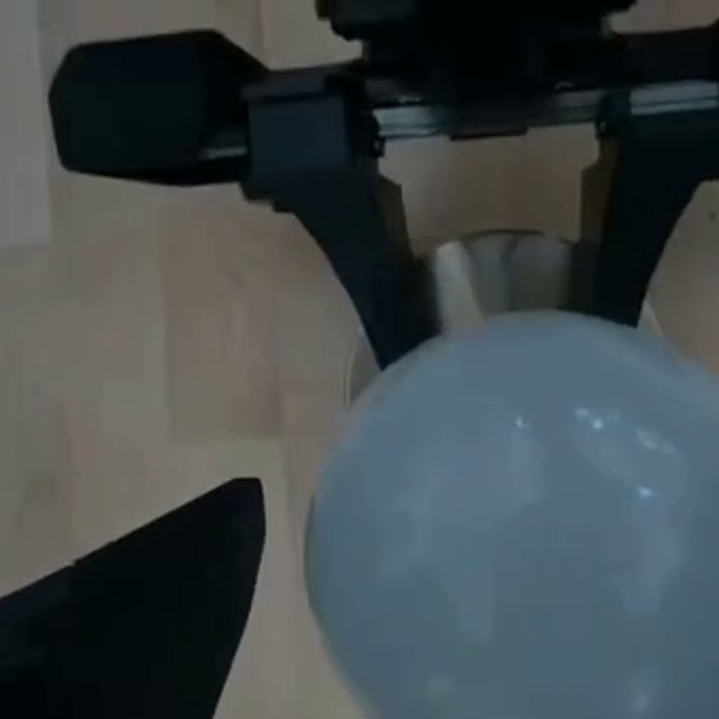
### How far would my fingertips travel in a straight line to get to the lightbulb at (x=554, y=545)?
It measures 0.030 m.

